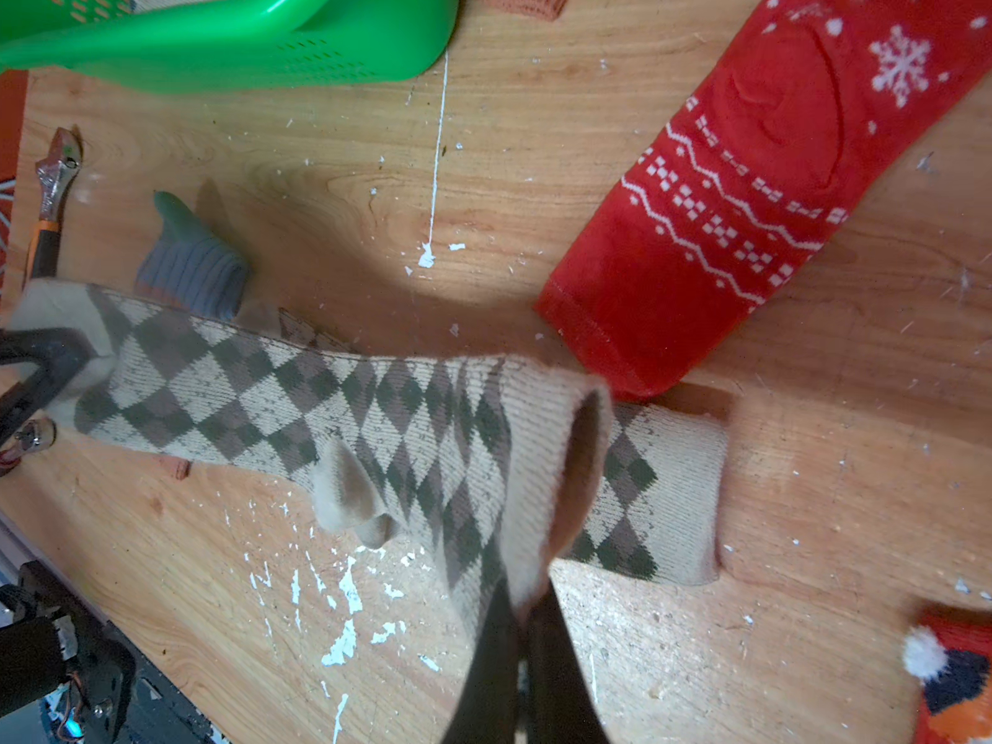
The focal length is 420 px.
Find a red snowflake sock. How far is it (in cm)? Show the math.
Pixel: (747, 193)
Opposite edges: (711, 71), (853, 211)
Apparent size = √((853 − 711)² + (211 − 71)²) = 199 px
Actual size ≈ 7.9 cm
Distance from the camera = focal length × actual size ÷ apparent size = 420 × 7.9 ÷ 199 = 16.7 cm
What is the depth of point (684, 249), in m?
0.18
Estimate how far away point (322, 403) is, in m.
0.20
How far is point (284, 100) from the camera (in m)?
0.30
